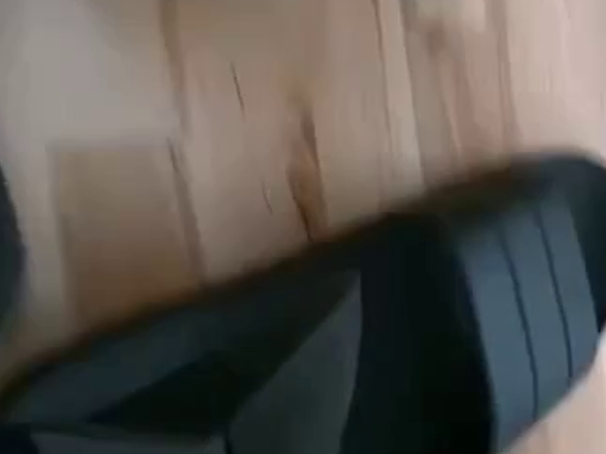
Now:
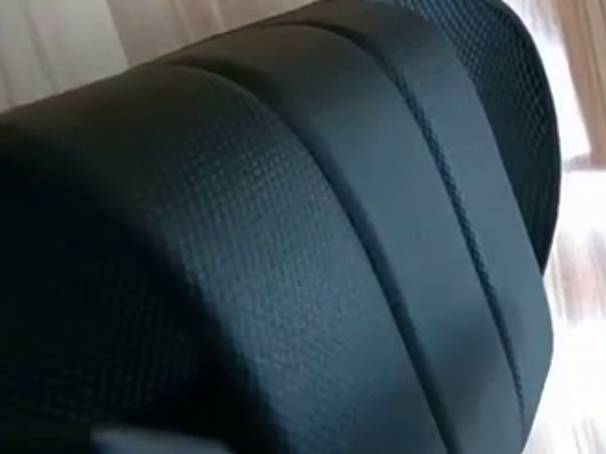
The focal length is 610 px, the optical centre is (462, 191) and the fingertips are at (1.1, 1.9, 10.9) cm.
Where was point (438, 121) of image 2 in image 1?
[547, 221]
